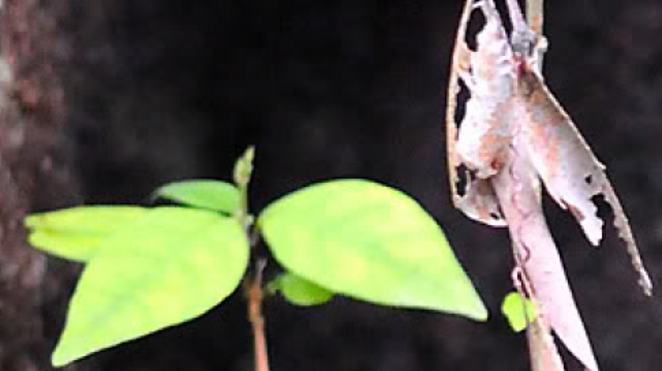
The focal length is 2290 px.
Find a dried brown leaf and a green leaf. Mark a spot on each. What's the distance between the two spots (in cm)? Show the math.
Dried brown leaf: at (571, 165), depth: about 47.7 cm
Green leaf: at (369, 247), depth: about 46.1 cm
Gap across the image: about 4.5 cm
Depth gap = 47.7 - 46.1 = 1.6 cm
Distance = sqrt(gap across the image^2 + depth gap^2) = sqrt(4.5^2 + 1.6^2) = 4.8 cm
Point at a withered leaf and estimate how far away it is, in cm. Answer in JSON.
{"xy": [543, 262], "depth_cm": 47.4}
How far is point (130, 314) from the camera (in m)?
0.461
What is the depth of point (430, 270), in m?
0.451
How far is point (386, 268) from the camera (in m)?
0.456
